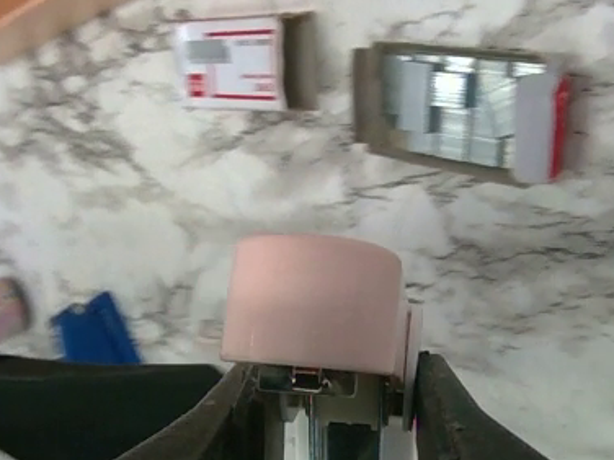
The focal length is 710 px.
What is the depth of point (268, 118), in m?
0.31
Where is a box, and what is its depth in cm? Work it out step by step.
Location: (247, 69)
Opposite edges: (243, 18), (248, 108)
Size in the image = √((248 - 243)² + (108 - 18)²) = 90 px
True size ≈ 3.5 cm
Depth = focal length · true size / size in the image = 710 · 3.5 / 90 = 27.6 cm
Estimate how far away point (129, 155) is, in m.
0.38
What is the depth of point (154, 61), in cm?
34.8
